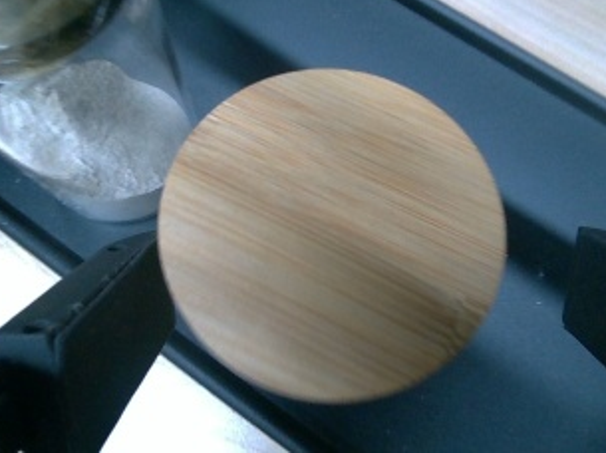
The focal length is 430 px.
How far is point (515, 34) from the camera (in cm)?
23.1
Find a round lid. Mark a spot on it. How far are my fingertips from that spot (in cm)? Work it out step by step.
Where the fingertips would meet: at (361, 239), depth ~ 11.2 cm
Round lid: at (332, 235), depth ~ 8.3 cm
Forward = object depth - fingertip depth = 8.3 - 11.2 = -2.9 cm
Right of the fingertips ~ -0.8 cm
Down from the fingertips ~ -0.2 cm
Distance = sqrt(forward**2 + right**2 + down**2) = sqrt((-2.9)**2 + (-0.8)**2 + (-0.2)**2) = 3.0 cm
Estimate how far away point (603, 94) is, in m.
0.22
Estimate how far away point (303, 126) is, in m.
0.09
